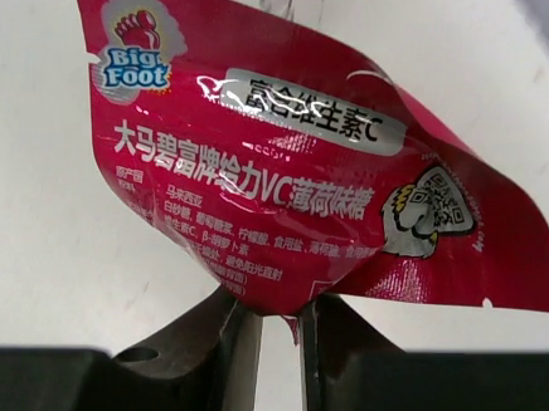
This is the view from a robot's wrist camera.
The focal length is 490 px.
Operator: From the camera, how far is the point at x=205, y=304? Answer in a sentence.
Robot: The point at x=205, y=304 sits about 10.3 cm away.
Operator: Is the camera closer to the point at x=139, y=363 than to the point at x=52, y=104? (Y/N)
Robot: Y.
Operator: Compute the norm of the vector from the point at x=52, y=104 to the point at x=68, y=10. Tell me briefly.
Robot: Looks like 8.1 cm.
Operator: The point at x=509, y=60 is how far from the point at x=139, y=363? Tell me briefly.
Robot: Estimated: 42.9 cm.
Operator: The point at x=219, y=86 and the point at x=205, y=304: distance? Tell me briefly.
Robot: Approximately 4.4 cm.
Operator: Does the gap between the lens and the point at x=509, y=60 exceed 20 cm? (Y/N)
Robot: Y.
